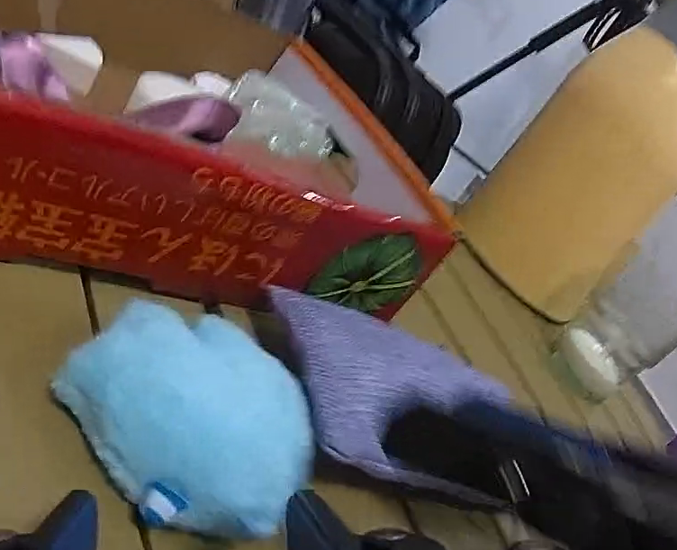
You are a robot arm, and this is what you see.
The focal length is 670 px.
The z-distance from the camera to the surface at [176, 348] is 200 millimeters.
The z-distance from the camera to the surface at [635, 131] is 474 millimeters.
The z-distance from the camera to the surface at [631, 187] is 489 millimeters.
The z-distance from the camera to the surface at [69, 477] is 175 millimeters.
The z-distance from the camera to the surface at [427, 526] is 258 millimeters.
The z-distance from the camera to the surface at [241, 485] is 183 millimeters.
